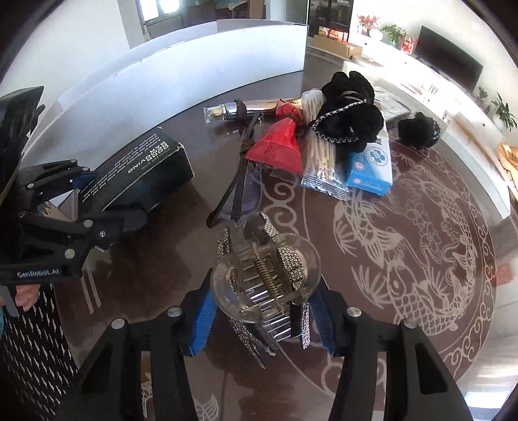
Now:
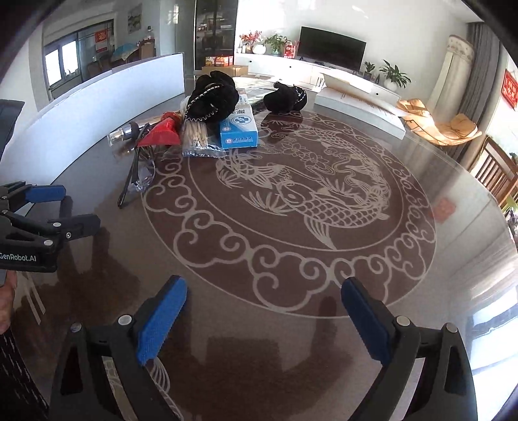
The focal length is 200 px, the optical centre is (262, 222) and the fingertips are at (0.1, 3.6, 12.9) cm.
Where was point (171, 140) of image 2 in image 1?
[291, 162]
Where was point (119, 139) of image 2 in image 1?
[219, 117]
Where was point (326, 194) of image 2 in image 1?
[424, 290]
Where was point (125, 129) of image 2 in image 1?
[228, 107]
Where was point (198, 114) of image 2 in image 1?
[331, 133]
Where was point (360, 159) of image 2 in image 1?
[466, 244]
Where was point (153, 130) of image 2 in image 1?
[269, 134]
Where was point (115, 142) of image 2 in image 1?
[213, 120]
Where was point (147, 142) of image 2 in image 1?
[260, 157]
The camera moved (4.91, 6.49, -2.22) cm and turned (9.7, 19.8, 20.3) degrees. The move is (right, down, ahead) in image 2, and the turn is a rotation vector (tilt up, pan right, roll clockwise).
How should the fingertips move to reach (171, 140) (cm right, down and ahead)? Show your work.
Same point in image 1: (291, 162)
Lens distortion: too large to triangulate
Depth by eye ≈ 17.4 cm
Right of the camera ≈ -9.1 cm
Down from the camera ≈ -8.3 cm
From the fingertips = (right, down, depth) - fingertips = (-9.1, -8.3, 17.4) - (0.1, 3.6, 12.9) = (-9.2, -11.9, 4.5) cm
Between the fingers? no
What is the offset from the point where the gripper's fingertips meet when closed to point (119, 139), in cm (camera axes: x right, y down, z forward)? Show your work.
Same point in image 1: (219, 117)
Lens distortion: too large to triangulate
Depth by eye ≈ 20.7 cm
Right of the camera ≈ -19.8 cm
Down from the camera ≈ -11.5 cm
From the fingertips = (right, down, depth) - fingertips = (-19.8, -11.5, 20.7) - (0.1, 3.6, 12.9) = (-19.9, -15.1, 7.8) cm
Between the fingers? no
